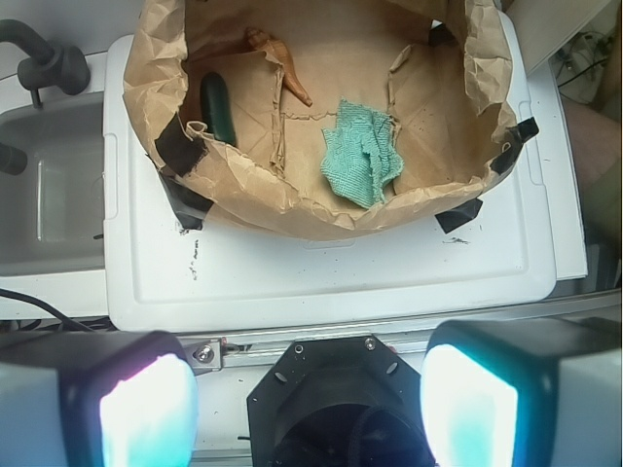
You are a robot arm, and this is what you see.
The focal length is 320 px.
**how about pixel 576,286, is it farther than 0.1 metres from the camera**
yep

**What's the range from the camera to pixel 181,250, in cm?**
29.1

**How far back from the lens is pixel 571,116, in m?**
0.398

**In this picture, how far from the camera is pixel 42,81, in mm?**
291

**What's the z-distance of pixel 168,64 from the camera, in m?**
0.197

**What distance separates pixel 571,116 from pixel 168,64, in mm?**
500

